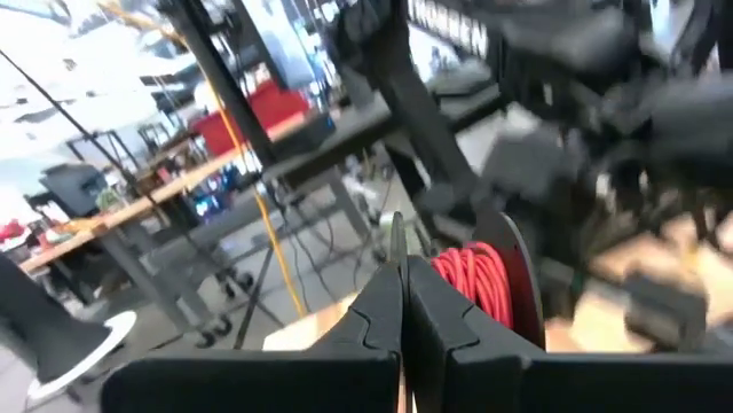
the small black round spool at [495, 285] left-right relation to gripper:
right
